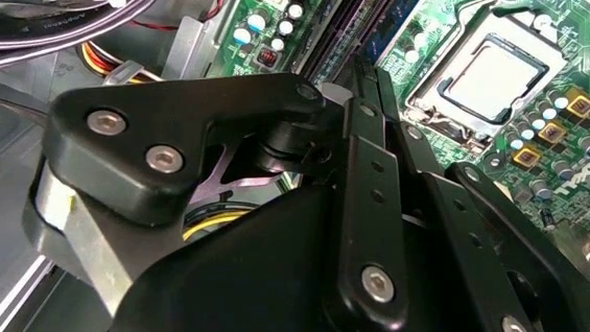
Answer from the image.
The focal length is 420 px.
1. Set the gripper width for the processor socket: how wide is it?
It's about 6.7 cm across.
